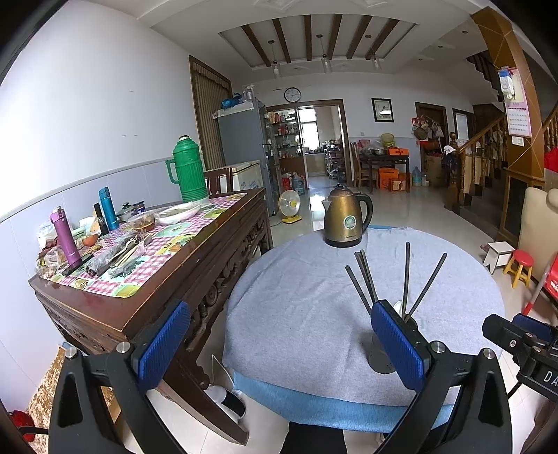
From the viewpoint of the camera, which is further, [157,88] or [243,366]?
[157,88]

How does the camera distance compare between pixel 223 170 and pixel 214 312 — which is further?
pixel 223 170

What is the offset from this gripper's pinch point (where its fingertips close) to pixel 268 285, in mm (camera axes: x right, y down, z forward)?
(-31, 108, 536)

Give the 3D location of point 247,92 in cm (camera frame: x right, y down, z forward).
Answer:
(-47.0, -222.1, 263.8)

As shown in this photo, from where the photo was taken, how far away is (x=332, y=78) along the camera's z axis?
3729mm

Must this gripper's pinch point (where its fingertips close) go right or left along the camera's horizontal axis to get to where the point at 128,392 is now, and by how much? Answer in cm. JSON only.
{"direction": "left", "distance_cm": 5.1}

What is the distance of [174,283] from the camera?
392 mm

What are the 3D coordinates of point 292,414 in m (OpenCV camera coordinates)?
(0.025, 0.308, 0.288)

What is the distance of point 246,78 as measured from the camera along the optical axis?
357.6 cm

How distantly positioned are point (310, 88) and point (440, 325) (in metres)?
5.109

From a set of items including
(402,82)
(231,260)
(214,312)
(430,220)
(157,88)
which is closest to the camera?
(214,312)

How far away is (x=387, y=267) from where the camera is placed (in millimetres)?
646

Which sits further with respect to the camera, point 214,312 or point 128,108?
point 128,108

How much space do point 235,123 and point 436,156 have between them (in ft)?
14.840

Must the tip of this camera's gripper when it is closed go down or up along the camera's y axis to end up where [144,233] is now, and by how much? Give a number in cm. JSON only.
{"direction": "up", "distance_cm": 6.0}

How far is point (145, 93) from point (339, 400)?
2341mm

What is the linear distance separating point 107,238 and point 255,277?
71.8 cm

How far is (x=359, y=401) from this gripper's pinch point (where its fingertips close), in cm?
32.4

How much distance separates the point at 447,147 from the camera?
221.0 centimetres

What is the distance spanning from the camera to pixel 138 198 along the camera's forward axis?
4.700 ft

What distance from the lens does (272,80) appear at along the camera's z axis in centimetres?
393.8

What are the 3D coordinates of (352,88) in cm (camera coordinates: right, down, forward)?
(168.0, -346.2, 377.6)

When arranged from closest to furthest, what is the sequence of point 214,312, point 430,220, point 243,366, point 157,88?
point 243,366, point 214,312, point 157,88, point 430,220

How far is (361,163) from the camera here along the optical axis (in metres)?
4.328

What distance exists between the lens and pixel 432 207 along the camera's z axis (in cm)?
282.0

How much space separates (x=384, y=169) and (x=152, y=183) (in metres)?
4.264

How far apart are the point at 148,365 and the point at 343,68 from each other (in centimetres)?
524.5
